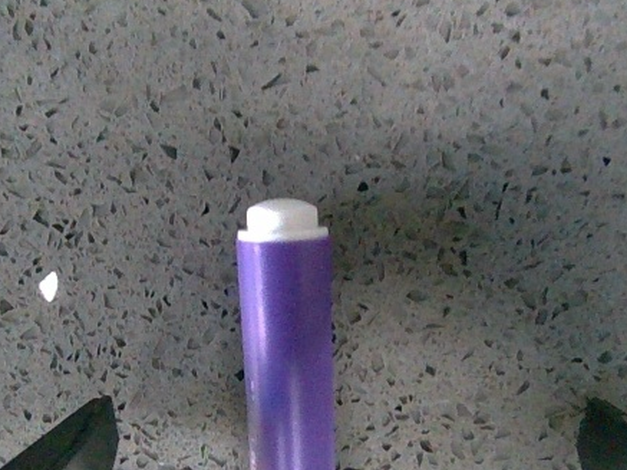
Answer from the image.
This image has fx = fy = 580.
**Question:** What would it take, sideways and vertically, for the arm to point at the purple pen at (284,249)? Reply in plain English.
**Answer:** 0.4 inches to the left and 1.2 inches up.

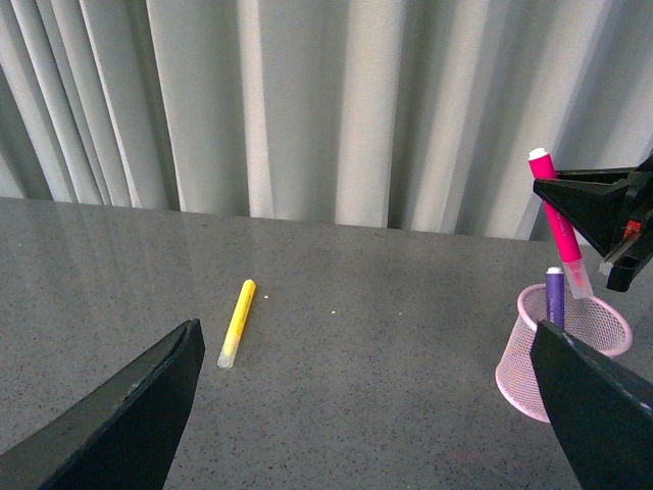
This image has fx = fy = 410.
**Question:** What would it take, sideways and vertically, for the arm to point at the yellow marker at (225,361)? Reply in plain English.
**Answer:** 4.3 inches to the left and 9.1 inches down.

